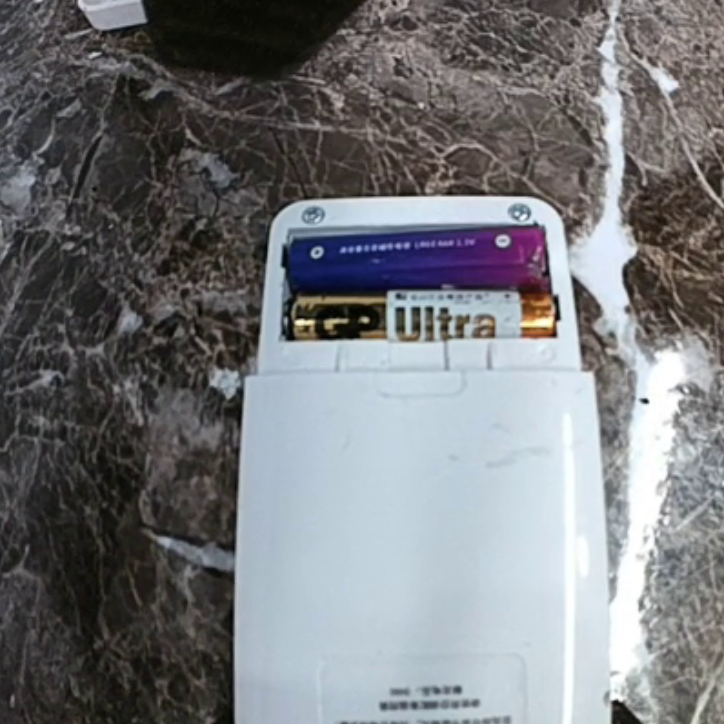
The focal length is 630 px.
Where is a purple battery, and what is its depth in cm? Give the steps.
Pixel: (470, 257)
Edges: (288, 261), (546, 258)
Size in pixels = sqrt((546 - 288)^2 + (261 - 258)^2) = 258 px
True size: about 4.3 cm
Depth = focal length * true size / size in pixels = 630 * 4.3 / 258 = 10.5 cm
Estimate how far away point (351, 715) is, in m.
0.079
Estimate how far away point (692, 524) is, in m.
0.105
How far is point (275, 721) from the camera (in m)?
0.079
